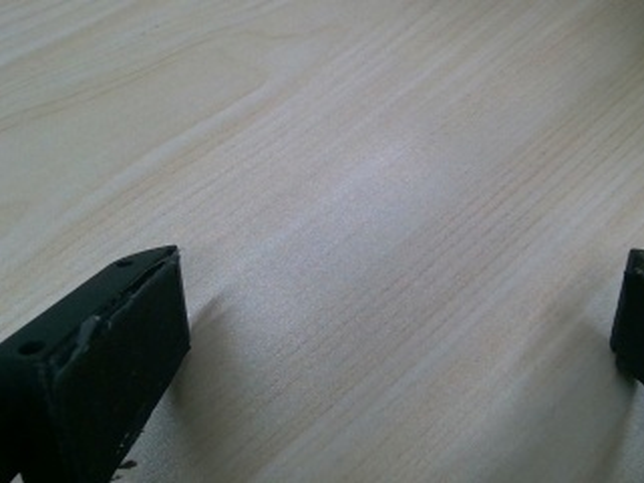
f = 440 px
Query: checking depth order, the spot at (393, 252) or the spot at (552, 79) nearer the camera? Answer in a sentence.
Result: Comparing the spot at (393, 252) with the spot at (552, 79), the nearer to the camera is the spot at (393, 252).
